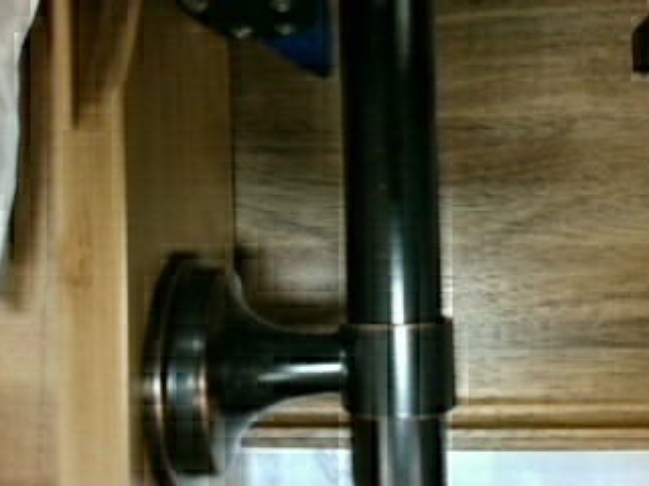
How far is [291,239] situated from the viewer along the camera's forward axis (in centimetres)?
20.6

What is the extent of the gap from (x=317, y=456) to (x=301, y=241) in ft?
0.248

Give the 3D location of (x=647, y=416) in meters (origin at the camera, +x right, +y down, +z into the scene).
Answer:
(0.104, 0.056, 0.198)

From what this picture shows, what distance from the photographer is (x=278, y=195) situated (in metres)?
0.206

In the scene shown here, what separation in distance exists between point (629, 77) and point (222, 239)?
5.50 inches

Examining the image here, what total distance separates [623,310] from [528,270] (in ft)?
0.109

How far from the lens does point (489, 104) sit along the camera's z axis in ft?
0.659

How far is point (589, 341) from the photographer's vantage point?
0.199 m

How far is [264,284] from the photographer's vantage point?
206mm

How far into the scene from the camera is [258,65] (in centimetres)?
20.7

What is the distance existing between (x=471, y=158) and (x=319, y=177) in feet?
0.164

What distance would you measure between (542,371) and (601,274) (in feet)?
0.121

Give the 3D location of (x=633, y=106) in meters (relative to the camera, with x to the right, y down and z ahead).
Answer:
(0.100, -0.044, 0.198)

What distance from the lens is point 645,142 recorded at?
19.7cm

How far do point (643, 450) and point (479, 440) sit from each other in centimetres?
5.3

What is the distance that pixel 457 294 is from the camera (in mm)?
201

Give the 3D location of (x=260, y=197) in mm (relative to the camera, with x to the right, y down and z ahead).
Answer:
(-21, -15, 207)

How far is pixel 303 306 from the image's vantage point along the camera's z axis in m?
0.205
